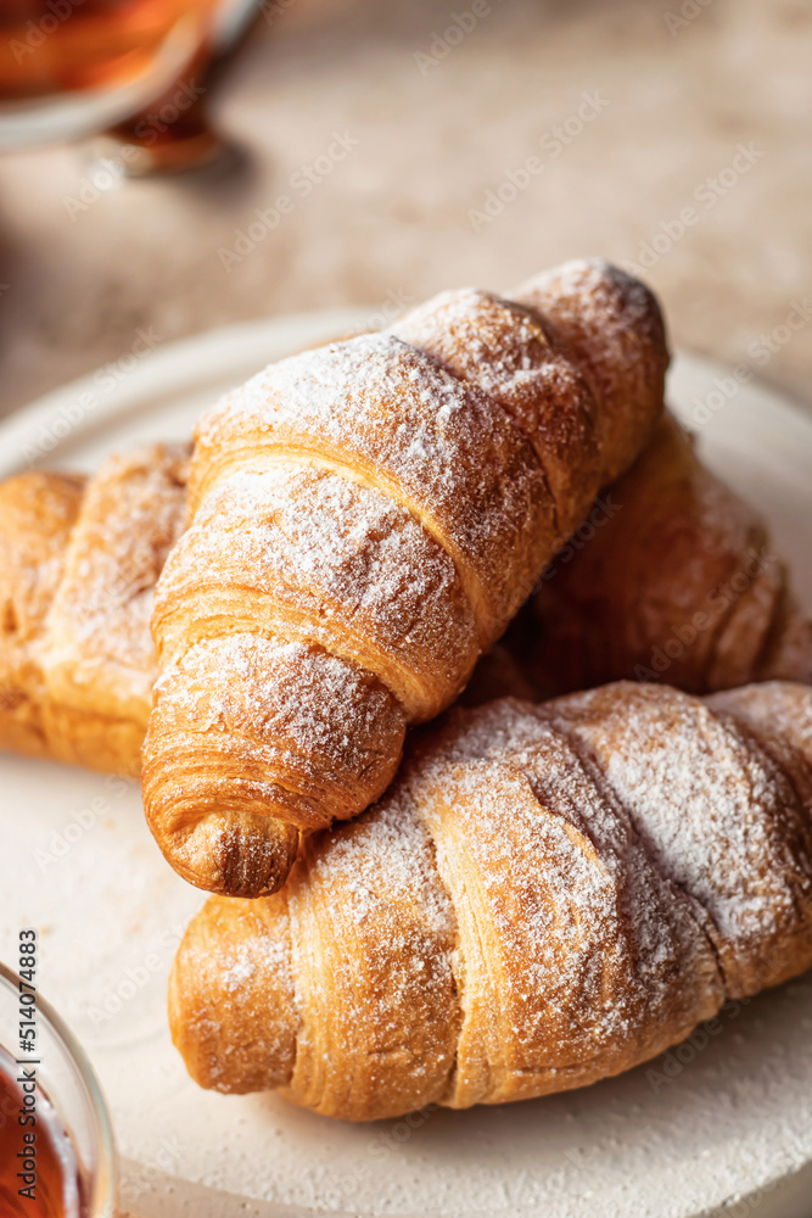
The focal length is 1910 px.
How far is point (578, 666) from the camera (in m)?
0.359
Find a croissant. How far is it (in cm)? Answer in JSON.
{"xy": [376, 551], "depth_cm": 30.1}
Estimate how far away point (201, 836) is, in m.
0.300
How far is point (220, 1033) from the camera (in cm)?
30.1
